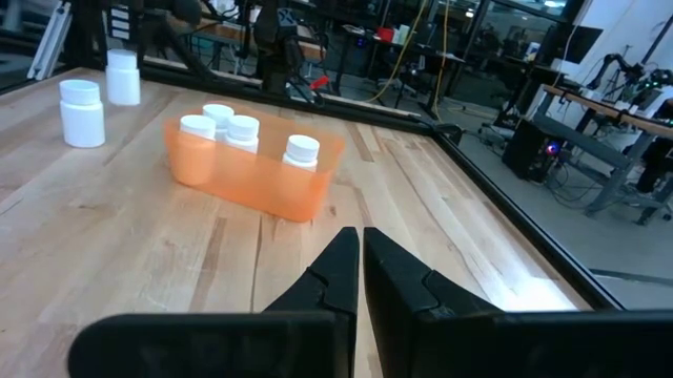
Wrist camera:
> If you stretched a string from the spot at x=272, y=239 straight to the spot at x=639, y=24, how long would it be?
Going straight from the spot at x=272, y=239 to the spot at x=639, y=24 covers 5351mm.
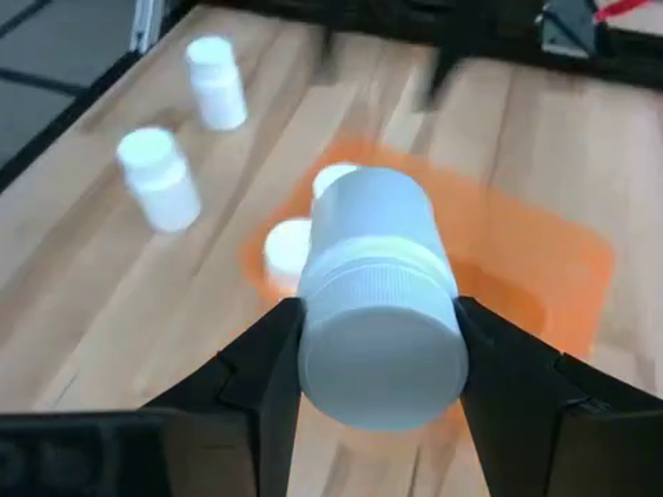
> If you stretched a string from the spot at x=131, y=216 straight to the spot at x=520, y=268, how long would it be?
Going straight from the spot at x=131, y=216 to the spot at x=520, y=268 covers 295mm.
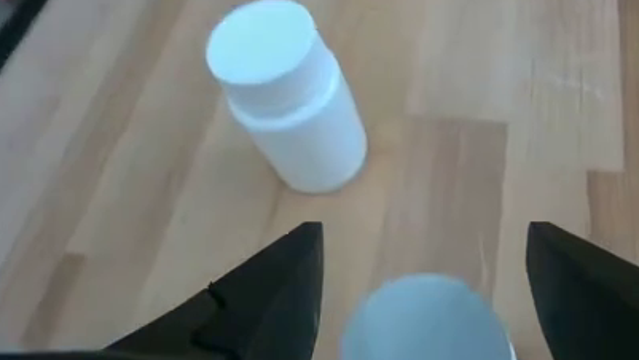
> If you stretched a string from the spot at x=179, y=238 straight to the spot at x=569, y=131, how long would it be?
Going straight from the spot at x=179, y=238 to the spot at x=569, y=131 covers 164mm.
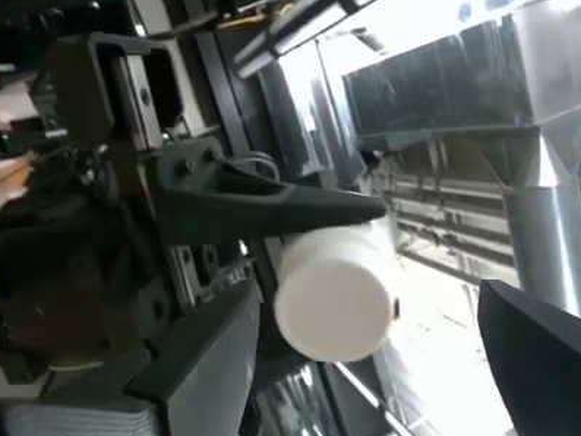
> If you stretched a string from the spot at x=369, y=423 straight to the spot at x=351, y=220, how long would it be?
Going straight from the spot at x=369, y=423 to the spot at x=351, y=220 covers 5334mm.
